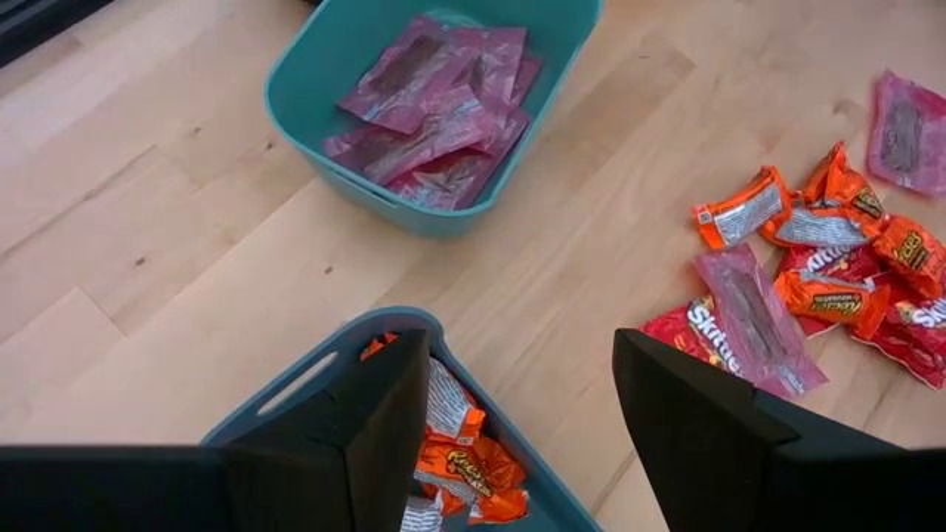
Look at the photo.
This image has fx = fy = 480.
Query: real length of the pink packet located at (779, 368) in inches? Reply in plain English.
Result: I'd put the pink packet located at (779, 368) at 4.4 inches.
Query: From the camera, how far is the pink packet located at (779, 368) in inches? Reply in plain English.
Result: The depth is 12.9 inches.
